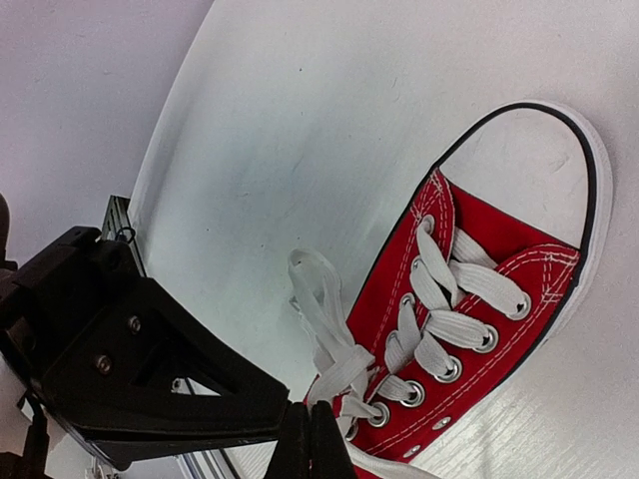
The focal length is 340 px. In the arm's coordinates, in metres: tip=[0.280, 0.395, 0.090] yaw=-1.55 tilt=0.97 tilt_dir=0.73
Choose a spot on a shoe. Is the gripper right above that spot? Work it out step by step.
Shoe: pixel (486, 261)
Where the gripper would land: (319, 412)
Offset right in the image ≈ 0.037 m
Offset up in the image ≈ 0.046 m
Image right, in the arm's axes = (cos(yaw), sin(yaw)) = (cos(-1.55), sin(-1.55)) = (0.021, -1.000)
Image up, in the arm's axes = (-sin(yaw), cos(yaw)) = (1.000, 0.021)
Move = offset right * image right + offset up * image up = 0.037 * (0.021, -1.000) + 0.046 * (1.000, 0.021) = (0.047, -0.036) m
Target = tip + move = (0.280, 0.395) + (0.047, -0.036) = (0.327, 0.359) m
Length of the move = sqrt(0.047^2 + (-0.036)^2) = 0.059 m
Lined up (within 0.02 m)? 0.059 >= 0.02, so no
